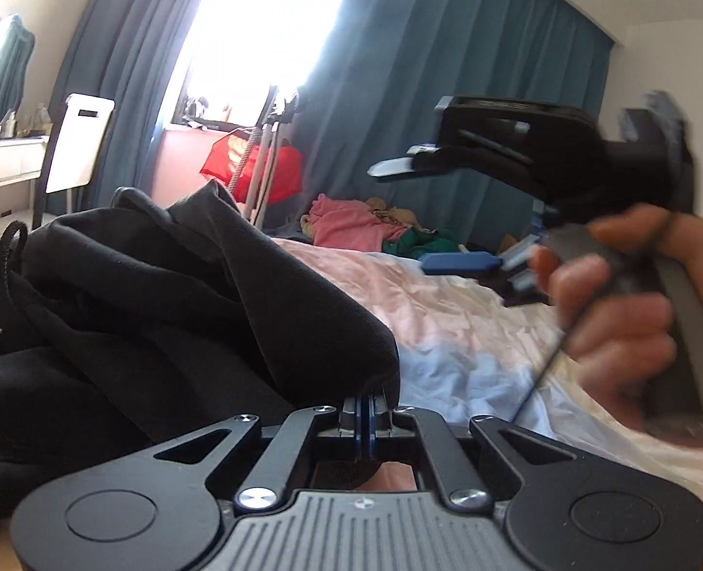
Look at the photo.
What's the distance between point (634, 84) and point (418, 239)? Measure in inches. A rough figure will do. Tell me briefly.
The direct distance between point (634, 84) and point (418, 239) works out to 74 inches.
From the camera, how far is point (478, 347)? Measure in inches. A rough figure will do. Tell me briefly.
From where the picture was taken, point (478, 347) is about 21 inches away.
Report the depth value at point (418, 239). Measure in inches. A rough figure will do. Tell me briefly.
From the lens, point (418, 239) is about 63 inches away.
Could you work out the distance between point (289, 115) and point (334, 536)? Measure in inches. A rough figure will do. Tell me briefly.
The direct distance between point (289, 115) and point (334, 536) works out to 52 inches.
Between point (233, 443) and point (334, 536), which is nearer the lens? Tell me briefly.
Checking point (334, 536) against point (233, 443), the one with less depth is point (334, 536).
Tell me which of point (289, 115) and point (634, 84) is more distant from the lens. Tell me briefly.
For point (289, 115) versus point (634, 84), the deeper object is point (634, 84).
